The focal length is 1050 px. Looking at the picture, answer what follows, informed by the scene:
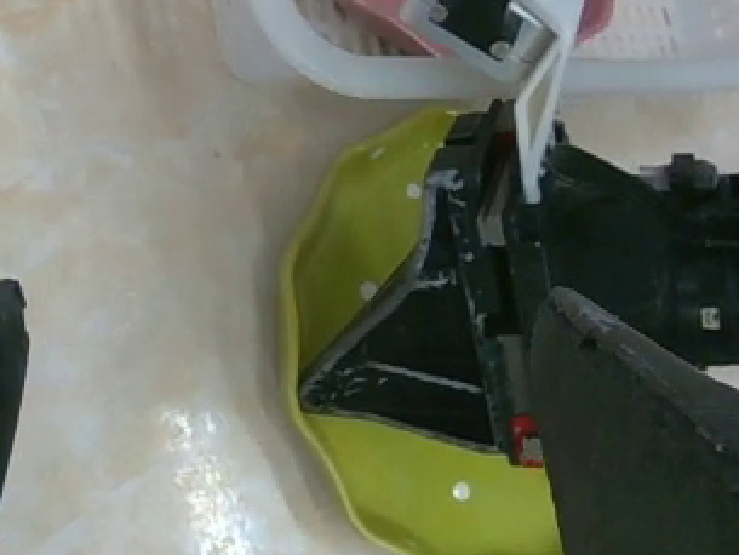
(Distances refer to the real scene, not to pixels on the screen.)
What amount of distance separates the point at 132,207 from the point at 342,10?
13.0 centimetres

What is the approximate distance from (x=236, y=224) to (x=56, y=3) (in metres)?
0.108

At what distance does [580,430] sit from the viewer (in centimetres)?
12.9

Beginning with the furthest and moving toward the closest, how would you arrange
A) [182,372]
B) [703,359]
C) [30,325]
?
[182,372]
[30,325]
[703,359]

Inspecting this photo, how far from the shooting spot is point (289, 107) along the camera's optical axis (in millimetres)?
424

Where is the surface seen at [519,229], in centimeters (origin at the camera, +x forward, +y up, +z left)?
(29.6, 1.4, -4.1)

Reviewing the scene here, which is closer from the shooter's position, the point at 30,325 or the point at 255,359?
the point at 30,325

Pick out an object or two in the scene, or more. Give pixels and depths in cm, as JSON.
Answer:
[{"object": "plate", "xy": [439, 519], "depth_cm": 41.2}]

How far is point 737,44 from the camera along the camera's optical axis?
543mm

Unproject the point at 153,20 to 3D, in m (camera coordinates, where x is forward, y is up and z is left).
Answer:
(0.398, 0.101, 0.085)

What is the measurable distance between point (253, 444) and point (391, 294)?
0.298 ft

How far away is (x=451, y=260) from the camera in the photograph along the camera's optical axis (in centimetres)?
32.3

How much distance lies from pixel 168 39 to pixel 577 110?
8.18 inches

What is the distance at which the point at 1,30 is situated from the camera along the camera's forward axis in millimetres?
365

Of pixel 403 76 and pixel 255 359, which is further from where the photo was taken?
pixel 255 359

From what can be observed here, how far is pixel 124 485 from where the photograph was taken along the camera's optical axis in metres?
0.364

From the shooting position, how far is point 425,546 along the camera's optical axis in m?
0.406

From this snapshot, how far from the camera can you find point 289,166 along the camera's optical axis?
42.0cm
